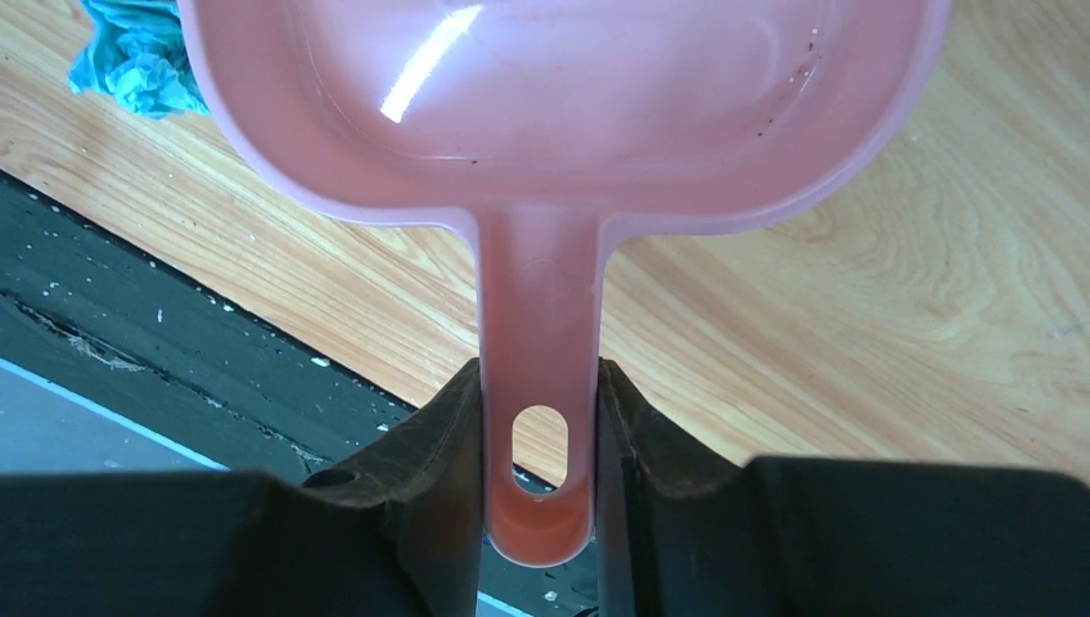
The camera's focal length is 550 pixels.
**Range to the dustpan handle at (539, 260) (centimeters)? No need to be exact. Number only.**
11

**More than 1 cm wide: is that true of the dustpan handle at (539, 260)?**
yes

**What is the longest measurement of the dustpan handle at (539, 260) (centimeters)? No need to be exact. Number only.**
8

